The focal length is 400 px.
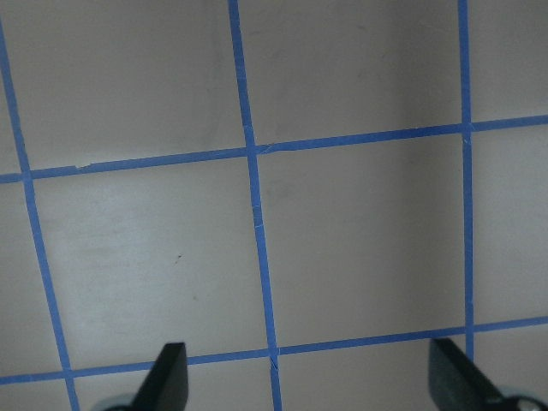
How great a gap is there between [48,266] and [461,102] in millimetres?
493

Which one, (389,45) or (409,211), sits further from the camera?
(409,211)

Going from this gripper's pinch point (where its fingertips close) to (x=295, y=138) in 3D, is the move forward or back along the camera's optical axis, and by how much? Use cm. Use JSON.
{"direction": "forward", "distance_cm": 27.2}

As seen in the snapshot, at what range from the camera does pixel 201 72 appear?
0.418 meters

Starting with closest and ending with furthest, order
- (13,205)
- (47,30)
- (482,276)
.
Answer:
(47,30), (13,205), (482,276)

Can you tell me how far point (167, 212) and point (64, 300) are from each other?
0.521ft

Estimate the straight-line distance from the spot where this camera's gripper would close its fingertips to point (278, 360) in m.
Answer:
0.343

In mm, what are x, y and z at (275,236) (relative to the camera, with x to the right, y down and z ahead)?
(-1, 35, 451)

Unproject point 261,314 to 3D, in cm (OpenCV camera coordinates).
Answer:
(-1.7, 12.8, 46.7)

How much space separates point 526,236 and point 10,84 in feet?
1.941

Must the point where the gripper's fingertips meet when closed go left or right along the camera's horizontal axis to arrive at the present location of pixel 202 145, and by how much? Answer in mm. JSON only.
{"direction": "left", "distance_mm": 91}

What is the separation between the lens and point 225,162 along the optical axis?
435 millimetres

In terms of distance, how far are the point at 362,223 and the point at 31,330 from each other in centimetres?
40.4

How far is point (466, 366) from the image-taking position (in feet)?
0.400

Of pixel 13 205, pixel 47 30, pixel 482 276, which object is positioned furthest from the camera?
pixel 482 276

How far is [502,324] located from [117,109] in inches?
19.92

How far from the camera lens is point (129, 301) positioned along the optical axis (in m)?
0.459

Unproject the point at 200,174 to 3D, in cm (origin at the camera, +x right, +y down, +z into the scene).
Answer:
(-8.2, -3.4, 43.6)

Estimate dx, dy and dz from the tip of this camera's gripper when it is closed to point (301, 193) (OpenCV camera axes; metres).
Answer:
(0.017, -0.072, 0.283)

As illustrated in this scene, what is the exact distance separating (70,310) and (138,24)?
1.069 feet

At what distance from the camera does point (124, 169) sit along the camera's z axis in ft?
1.421

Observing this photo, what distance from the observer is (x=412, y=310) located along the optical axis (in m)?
0.471

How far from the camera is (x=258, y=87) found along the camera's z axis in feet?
1.385

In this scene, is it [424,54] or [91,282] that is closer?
[424,54]

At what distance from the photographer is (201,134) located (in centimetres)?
42.9

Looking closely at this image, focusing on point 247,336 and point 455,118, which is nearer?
point 455,118

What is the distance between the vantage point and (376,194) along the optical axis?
44.6 cm
